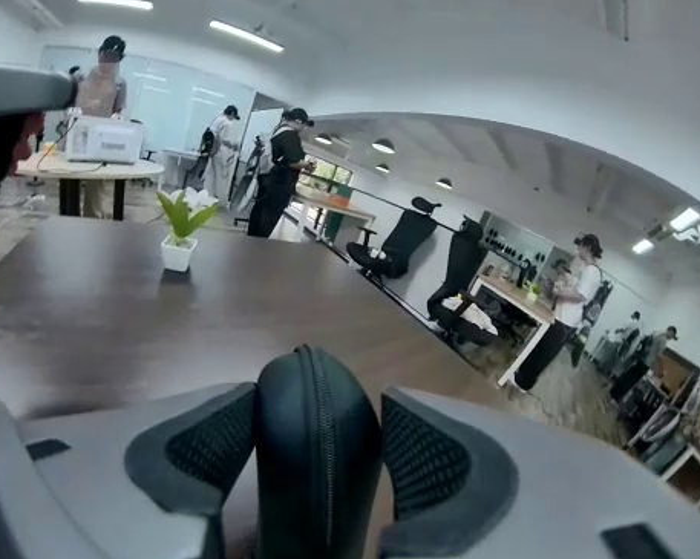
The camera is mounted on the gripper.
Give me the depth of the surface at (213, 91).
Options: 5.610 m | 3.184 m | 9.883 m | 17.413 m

3.184 m

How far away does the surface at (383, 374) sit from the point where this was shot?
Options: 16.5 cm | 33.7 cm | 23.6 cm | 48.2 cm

33.7 cm

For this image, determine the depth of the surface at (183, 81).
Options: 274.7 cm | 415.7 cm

274.7 cm

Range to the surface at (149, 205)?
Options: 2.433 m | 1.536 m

2.433 m

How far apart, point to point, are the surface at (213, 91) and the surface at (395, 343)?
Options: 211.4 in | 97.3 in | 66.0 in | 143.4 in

211.4 in

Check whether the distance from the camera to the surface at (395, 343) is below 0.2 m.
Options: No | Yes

No

